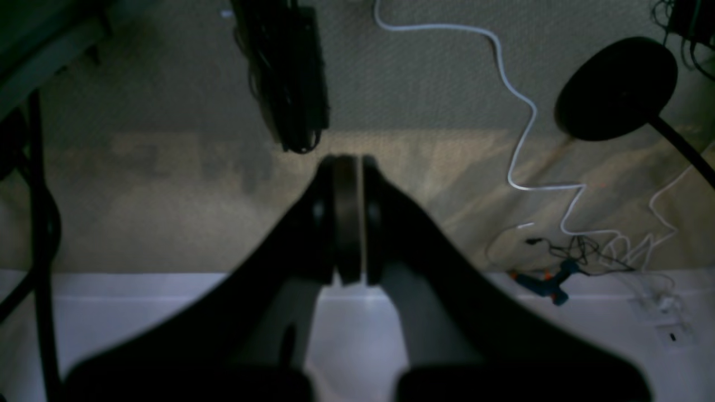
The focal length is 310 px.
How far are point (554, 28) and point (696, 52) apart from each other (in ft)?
0.97

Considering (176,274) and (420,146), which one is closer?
(420,146)

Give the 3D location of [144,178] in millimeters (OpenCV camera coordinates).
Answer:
(-514, -54, 733)

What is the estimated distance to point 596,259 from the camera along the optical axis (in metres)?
1.06

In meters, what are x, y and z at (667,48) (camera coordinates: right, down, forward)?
(0.559, -0.276, 0.542)

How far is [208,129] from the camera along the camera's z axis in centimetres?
64.0

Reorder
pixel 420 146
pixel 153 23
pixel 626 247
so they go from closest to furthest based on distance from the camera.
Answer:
pixel 153 23 → pixel 420 146 → pixel 626 247

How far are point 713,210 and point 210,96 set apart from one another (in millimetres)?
1384

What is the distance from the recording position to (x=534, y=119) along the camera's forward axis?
64.8 centimetres

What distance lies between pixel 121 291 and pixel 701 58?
64.91 inches

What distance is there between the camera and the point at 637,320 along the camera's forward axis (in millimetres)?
1004

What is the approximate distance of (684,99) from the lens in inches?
24.44

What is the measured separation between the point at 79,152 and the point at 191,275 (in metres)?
0.55

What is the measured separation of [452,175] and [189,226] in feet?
2.41

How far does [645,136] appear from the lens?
2.261 ft

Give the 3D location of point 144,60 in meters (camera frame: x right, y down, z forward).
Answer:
(-0.376, -0.248, 0.533)

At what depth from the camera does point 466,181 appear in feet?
2.54

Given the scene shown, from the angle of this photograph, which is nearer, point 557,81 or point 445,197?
point 557,81

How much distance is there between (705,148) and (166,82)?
1.20 metres

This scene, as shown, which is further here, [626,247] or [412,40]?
[626,247]

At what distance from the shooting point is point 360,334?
38.15 inches

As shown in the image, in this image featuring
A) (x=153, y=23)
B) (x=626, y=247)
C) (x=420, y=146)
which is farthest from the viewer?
(x=626, y=247)

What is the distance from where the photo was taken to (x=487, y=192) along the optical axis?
0.81 m
